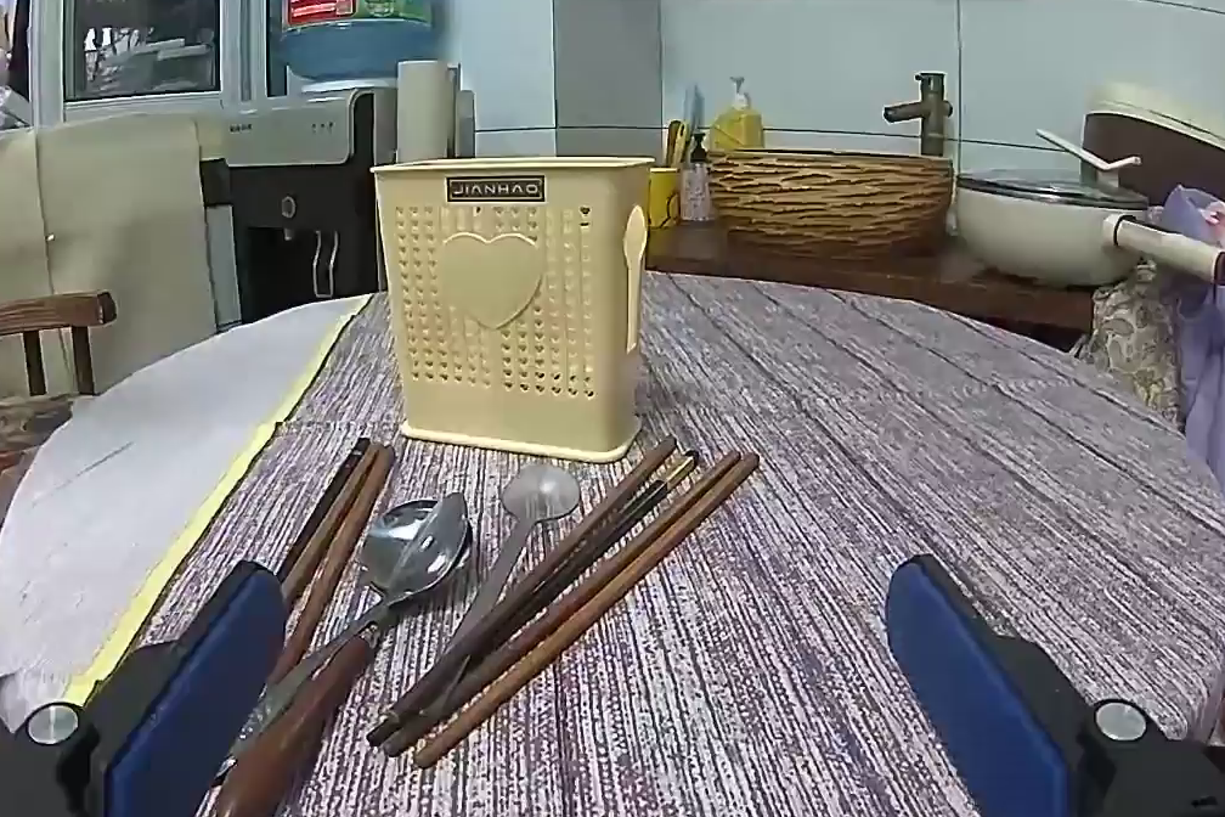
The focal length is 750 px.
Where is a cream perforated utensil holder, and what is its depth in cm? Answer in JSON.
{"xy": [514, 264], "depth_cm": 37.2}
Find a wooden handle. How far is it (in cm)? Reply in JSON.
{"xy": [277, 758], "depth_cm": 18.0}
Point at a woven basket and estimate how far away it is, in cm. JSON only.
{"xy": [865, 203], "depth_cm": 92.6}
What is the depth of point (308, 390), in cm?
50.2
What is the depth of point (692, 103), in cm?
137.2
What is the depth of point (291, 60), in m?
1.078
